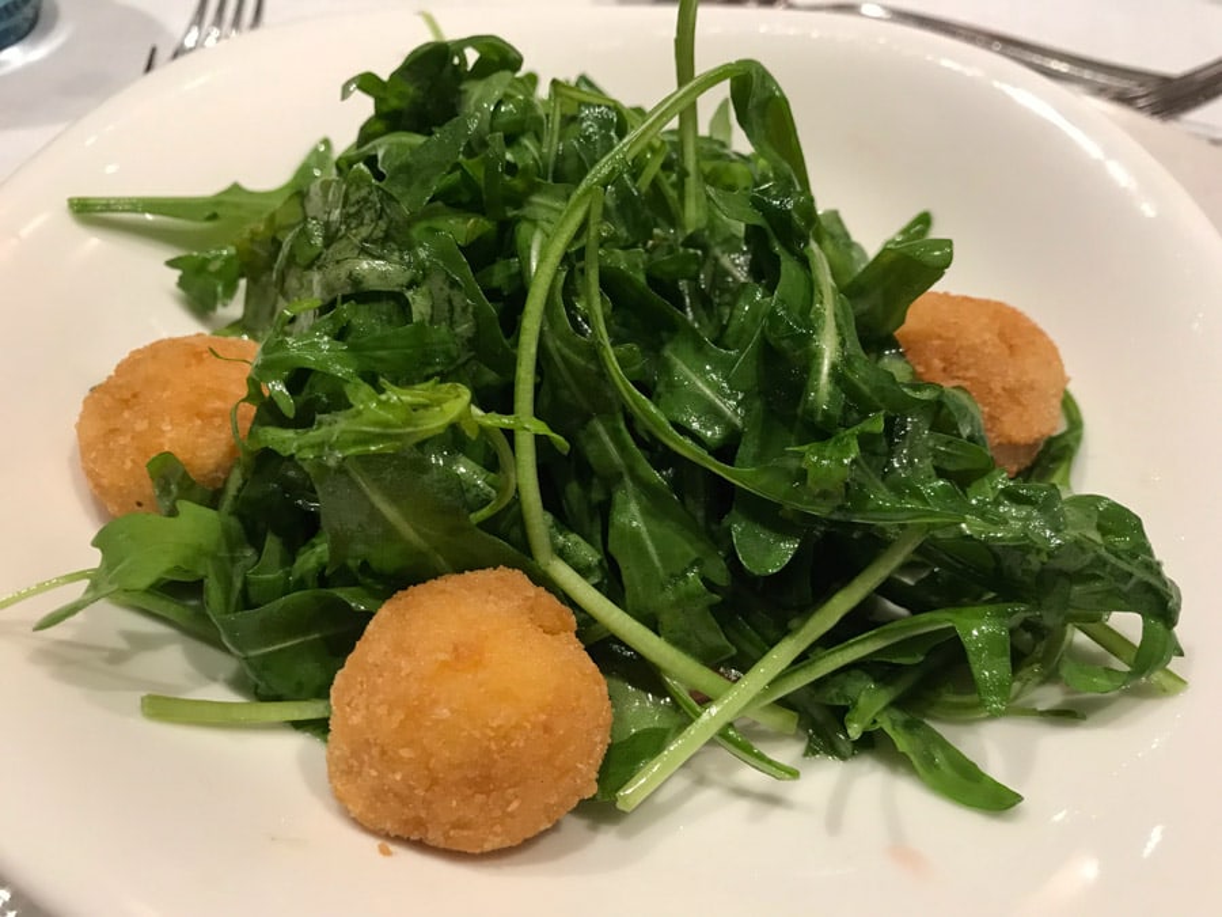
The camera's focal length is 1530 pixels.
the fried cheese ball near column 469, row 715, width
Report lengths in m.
Probably around 0.038 metres.
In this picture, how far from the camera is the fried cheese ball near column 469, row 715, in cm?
Around 19.2 centimetres.
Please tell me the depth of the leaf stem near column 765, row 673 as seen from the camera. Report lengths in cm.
It's 21.1 centimetres away.
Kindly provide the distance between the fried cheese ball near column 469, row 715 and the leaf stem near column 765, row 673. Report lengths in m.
Just about 0.043 metres.
